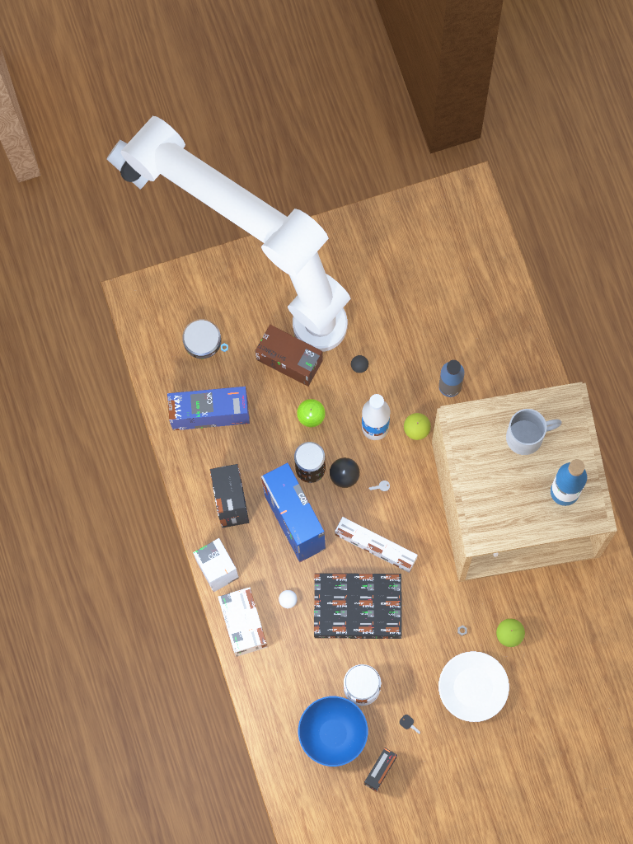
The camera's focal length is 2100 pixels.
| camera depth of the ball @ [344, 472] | 4.55m |
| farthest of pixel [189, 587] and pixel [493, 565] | Pixel [189, 587] |
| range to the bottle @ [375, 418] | 4.47m |
